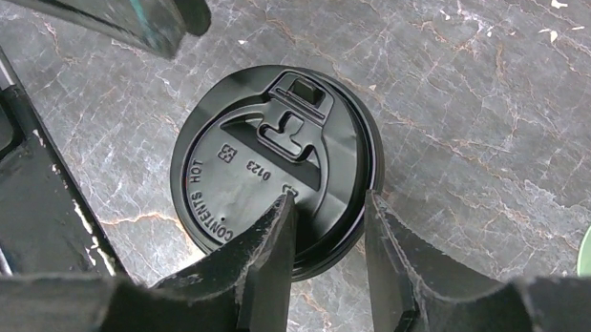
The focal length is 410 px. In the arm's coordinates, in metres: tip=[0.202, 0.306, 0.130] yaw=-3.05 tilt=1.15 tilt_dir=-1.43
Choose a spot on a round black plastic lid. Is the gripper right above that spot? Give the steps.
Round black plastic lid: pixel (278, 135)
Spot straight below the gripper: (330, 204)
Gap right in the picture ≈ -0.022 m
Gap up in the picture ≈ 0.028 m
Picture right, in the arm's axes = (cos(yaw), sin(yaw)) = (cos(-3.05), sin(-3.05)) = (-0.996, -0.091)
Picture up, in the arm's axes = (-sin(yaw), cos(yaw)) = (0.091, -0.996)
Move = gap right * picture right + gap up * picture up = -0.022 * (-0.996, -0.091) + 0.028 * (0.091, -0.996) = (0.024, -0.026) m
New position = tip + move = (0.202, 0.306) + (0.024, -0.026) = (0.226, 0.280) m
Distance to move = sqrt(0.024^2 + (-0.026)^2) = 0.035 m
Lined up (within 0.02 m)? 0.035 >= 0.02, so no
